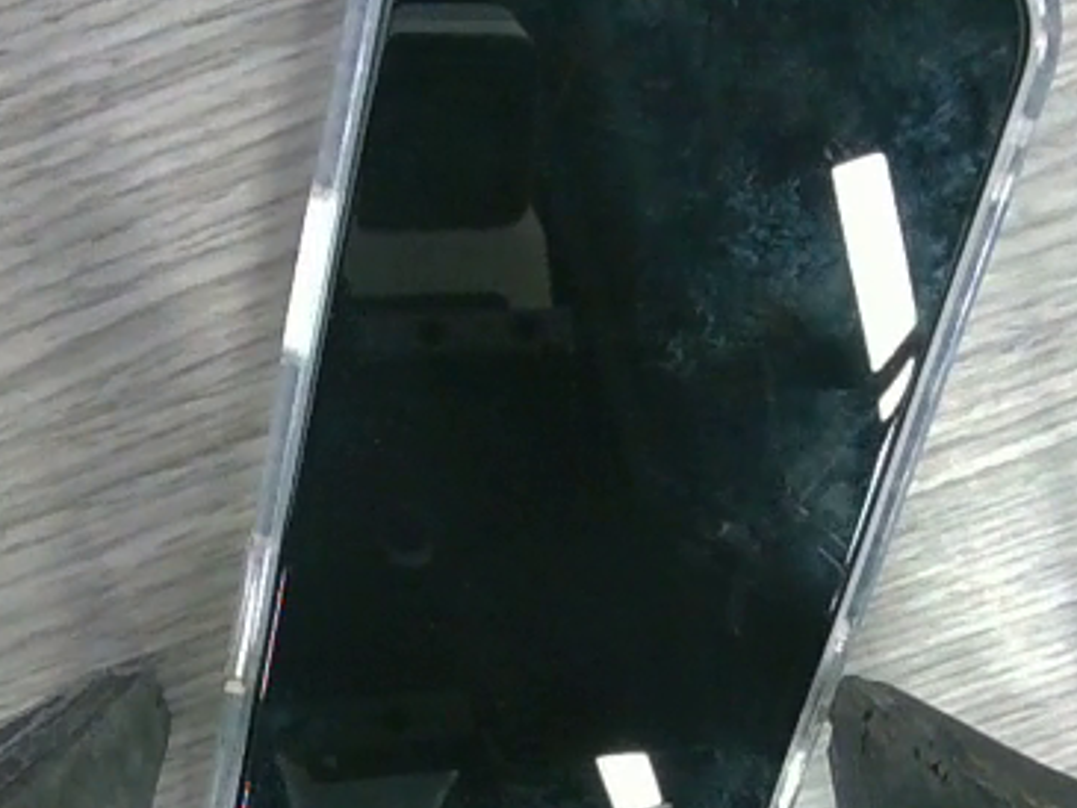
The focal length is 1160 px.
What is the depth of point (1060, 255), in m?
0.141
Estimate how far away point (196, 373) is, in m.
0.138
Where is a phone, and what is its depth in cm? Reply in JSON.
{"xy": [688, 101], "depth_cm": 12.3}
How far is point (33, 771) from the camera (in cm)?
10.9
